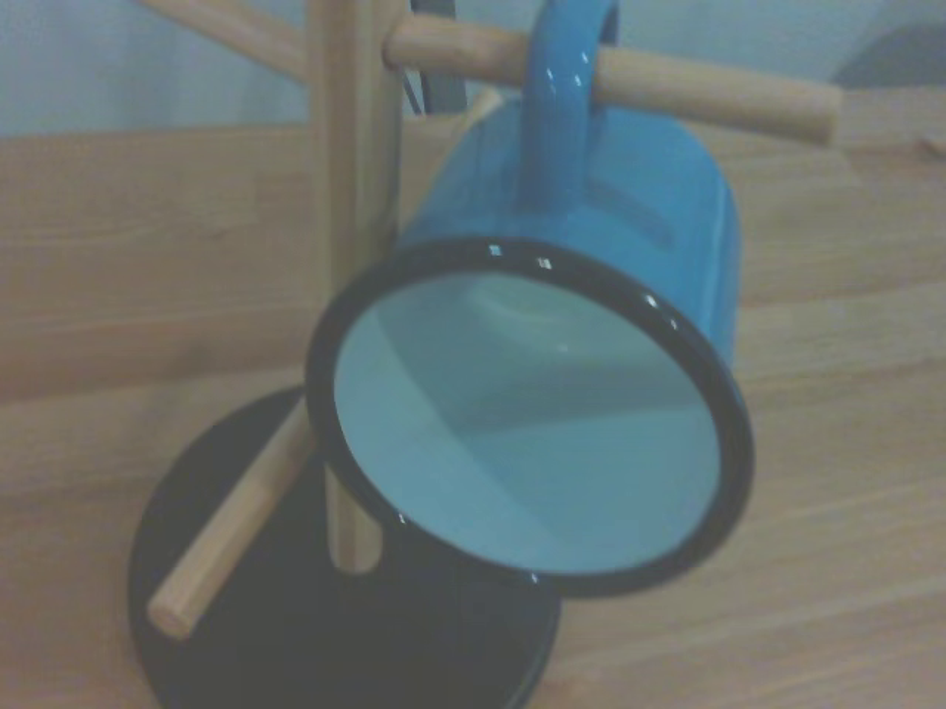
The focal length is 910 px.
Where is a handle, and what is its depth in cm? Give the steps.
Pixel: (569, 30)
Endpoints: (524, 95), (589, 109)
Span in pixels = sqrt((589 - 524)^2 + (109 - 95)^2) = 66 px
Physical span ≈ 1.1 cm
Depth = focal length * physical span / span in pixels = 910 * 1.1 / 66 = 15.2 cm
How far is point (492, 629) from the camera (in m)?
0.331
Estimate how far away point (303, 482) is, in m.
0.362
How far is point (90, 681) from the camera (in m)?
0.312
